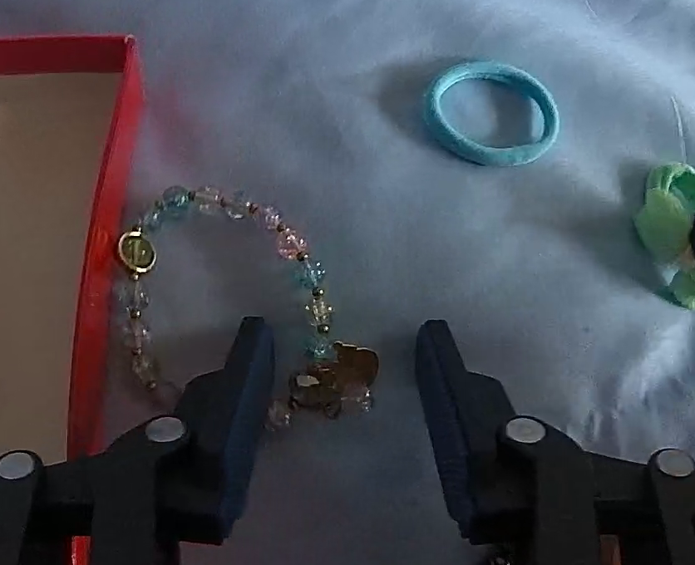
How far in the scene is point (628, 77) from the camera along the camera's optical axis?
15.1cm

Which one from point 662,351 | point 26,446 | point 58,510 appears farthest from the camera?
point 662,351

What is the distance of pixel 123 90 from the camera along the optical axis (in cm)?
11.4

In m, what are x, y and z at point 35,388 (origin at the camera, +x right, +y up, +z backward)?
(-0.076, -0.029, -0.108)

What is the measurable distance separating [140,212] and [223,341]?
0.043 meters

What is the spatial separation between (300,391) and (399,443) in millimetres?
26

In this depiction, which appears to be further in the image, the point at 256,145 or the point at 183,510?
the point at 256,145

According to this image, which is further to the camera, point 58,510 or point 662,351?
point 662,351

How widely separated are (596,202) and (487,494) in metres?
0.105

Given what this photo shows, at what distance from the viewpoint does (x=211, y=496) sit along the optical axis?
0.074m

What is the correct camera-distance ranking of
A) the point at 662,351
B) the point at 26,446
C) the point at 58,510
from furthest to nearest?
the point at 662,351, the point at 26,446, the point at 58,510

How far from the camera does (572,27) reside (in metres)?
0.155

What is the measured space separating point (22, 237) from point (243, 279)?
6.4 centimetres

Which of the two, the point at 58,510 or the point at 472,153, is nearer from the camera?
the point at 58,510

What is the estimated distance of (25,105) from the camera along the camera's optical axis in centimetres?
12.9

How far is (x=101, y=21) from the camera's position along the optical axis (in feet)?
0.459

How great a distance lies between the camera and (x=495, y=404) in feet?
0.297

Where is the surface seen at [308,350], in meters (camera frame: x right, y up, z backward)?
(-0.009, -0.016, -0.123)

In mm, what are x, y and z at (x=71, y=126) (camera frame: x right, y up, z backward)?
(-81, 43, -129)

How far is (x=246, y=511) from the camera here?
0.108 m

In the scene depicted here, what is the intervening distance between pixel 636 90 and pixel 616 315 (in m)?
0.081

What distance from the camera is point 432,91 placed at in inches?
5.48

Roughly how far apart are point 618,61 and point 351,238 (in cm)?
11.8
